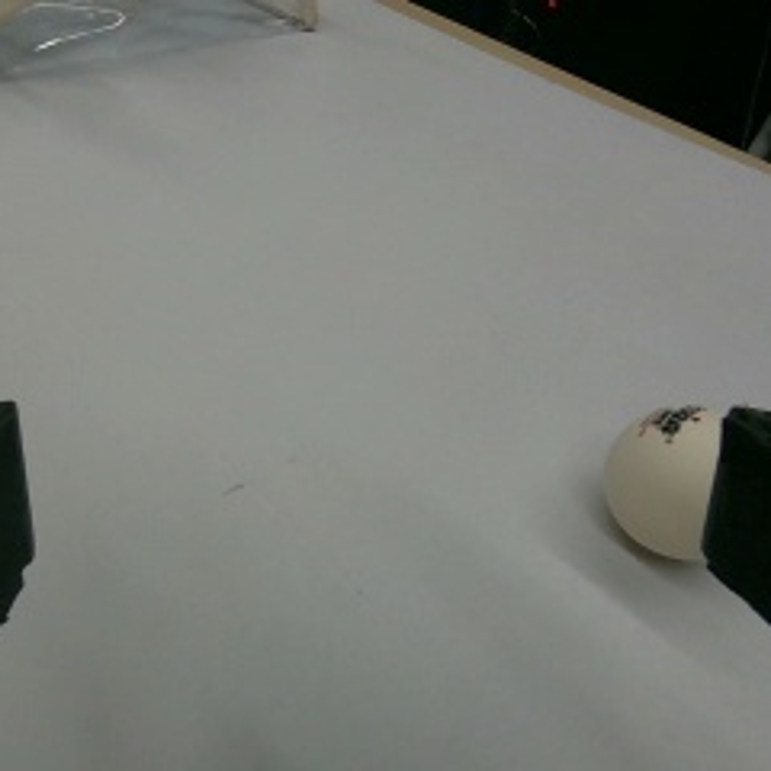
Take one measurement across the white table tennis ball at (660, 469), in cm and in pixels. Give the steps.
Real size ≈ 3.6 cm
Endpoints: (648, 547), (670, 410)
Size in the image = √((670 − 648)² + (547 − 410)²) = 139 px
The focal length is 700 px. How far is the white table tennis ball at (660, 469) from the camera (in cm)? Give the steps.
Distance = focal length × real size ÷ size in the image = 700 × 3.6 ÷ 139 = 18.1 cm
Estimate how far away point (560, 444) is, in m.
0.216
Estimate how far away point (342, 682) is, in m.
0.153
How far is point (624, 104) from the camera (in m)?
0.487
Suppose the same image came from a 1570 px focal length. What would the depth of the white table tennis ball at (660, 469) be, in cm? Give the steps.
Distance = focal length × real size ÷ size in the image = 1570 × 3.6 ÷ 139 = 40.7 cm
